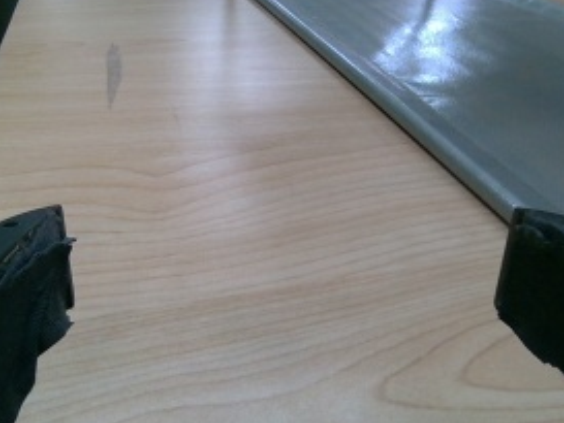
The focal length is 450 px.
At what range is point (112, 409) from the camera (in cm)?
12.1

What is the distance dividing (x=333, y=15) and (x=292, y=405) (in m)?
0.34

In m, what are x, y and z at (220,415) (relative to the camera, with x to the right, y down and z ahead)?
(-0.018, 0.058, 0.125)

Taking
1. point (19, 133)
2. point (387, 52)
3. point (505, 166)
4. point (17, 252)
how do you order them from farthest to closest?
point (387, 52) → point (505, 166) → point (19, 133) → point (17, 252)

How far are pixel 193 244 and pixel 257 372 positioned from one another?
0.189ft

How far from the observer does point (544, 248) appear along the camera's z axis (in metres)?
0.08

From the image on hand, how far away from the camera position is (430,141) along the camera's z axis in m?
0.25

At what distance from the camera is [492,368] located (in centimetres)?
14.9

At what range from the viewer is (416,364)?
14.6 centimetres

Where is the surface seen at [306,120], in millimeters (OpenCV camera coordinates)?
(13, -50, 253)

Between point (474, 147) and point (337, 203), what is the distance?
3.80 inches

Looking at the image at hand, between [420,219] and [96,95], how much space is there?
187 millimetres

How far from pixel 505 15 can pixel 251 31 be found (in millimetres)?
246

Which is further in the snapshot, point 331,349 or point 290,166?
point 290,166

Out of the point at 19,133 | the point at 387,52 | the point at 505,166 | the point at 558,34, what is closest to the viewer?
the point at 19,133

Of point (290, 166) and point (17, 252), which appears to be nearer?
point (17, 252)

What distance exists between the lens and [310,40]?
0.34m

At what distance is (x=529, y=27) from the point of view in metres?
0.41

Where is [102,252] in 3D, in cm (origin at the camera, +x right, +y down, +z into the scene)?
(-6.8, 1.6, 16.3)

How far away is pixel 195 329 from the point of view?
0.474 ft

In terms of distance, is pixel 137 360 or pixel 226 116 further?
pixel 226 116

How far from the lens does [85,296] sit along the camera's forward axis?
5.82 inches

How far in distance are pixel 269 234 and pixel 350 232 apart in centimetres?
3.4
